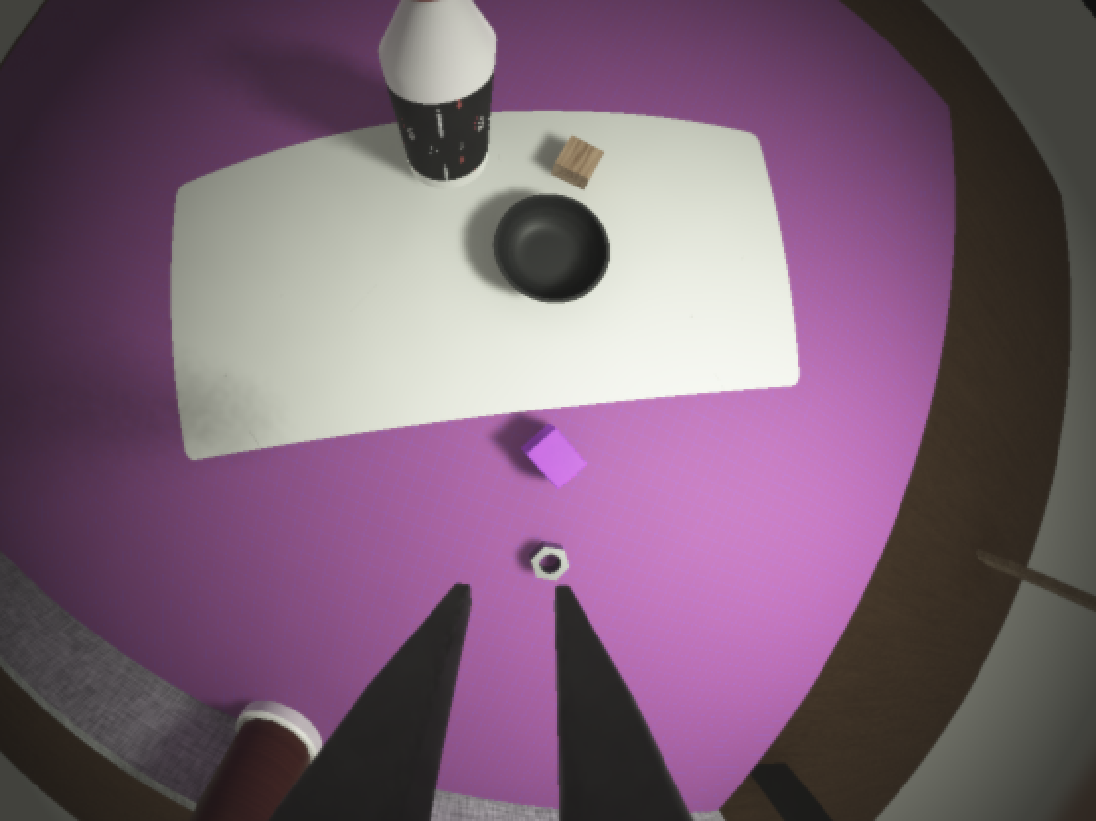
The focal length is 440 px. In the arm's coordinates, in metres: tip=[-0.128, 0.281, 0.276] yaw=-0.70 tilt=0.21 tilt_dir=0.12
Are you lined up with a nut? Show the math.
Nut: pixel (548, 569)
Spot straight below the gripper: (493, 483)
Offset right in the picture ≈ 0.041 m
Offset up in the picture ≈ -0.067 m
Picture right, in the arm's axes = (cos(yaw), sin(yaw)) = (cos(-0.70), sin(-0.70)) = (0.765, -0.644)
Picture up, in the arm's axes = (-sin(yaw), cos(yaw)) = (0.644, 0.765)
Move = offset right × picture right + offset up × picture up = 0.041 × (0.765, -0.644) + (-0.067) × (0.644, 0.765) = (-0.012, -0.078) m
Goal = tip + move = (-0.128, 0.281) + (-0.012, -0.078) = (-0.140, 0.203) m
Length of the move = √((-0.012)² + (-0.078)²) = 0.079 m
Lined up (within 0.02 m)? 0.079 ≥ 0.02, so no
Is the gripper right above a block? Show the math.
Block: pixel (553, 456)
Spot straight below the gripper: (493, 483)
Offset right in the picture ≈ 0.040 m
Offset up in the picture ≈ 0.024 m
Picture right, in the arm's axes = (cos(yaw), sin(yaw)) = (cos(-0.70), sin(-0.70)) = (0.765, -0.644)
Picture up, in the arm's axes = (-sin(yaw), cos(yaw)) = (0.644, 0.765)
Move = offset right × picture right + offset up × picture up = 0.040 × (0.765, -0.644) + 0.024 × (0.644, 0.765) = (0.046, -0.007) m
Goal = tip + move = (-0.128, 0.281) + (0.046, -0.007) = (-0.082, 0.274) m
Length of the move = √(0.046² + (-0.007)²) = 0.047 m
Lined up (within 0.02 m)? 0.047 ≥ 0.02, so no
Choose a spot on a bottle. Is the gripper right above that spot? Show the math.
Bottle: pixel (441, 81)
Spot straight below the gripper: (493, 483)
Offset right in the picture ≈ -0.031 m
Offset up in the picture ≈ 0.222 m
Picture right, in the arm's axes = (cos(yaw), sin(yaw)) = (cos(-0.70), sin(-0.70)) = (0.765, -0.644)
Picture up, in the arm's axes = (-sin(yaw), cos(yaw)) = (0.644, 0.765)
Move = offset right × picture right + offset up × picture up = -0.031 × (0.765, -0.644) + 0.222 × (0.644, 0.765) = (0.119, 0.190) m
Goal = tip + move = (-0.128, 0.281) + (0.119, 0.190) = (-0.009, 0.471) m
Length of the move = √(0.119² + 0.190²) = 0.224 m
Lined up (within 0.02 m)? 0.224 ≥ 0.02, so no
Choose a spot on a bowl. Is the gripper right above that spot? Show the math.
Bowl: pixel (551, 249)
Spot straight below the gripper: (493, 483)
Offset right in the picture ≈ 0.042 m
Offset up in the picture ≈ 0.172 m
Picture right, in the arm's axes = (cos(yaw), sin(yaw)) = (cos(-0.70), sin(-0.70)) = (0.765, -0.644)
Picture up, in the arm's axes = (-sin(yaw), cos(yaw)) = (0.644, 0.765)
Move = offset right × picture right + offset up × picture up = 0.042 × (0.765, -0.644) + 0.172 × (0.644, 0.765) = (0.143, 0.105) m
Goal = tip + move = (-0.128, 0.281) + (0.143, 0.105) = (0.015, 0.386) m
Length of the move = √(0.143² + 0.105²) = 0.177 m
Lined up (within 0.02 m)? 0.177 ≥ 0.02, so no
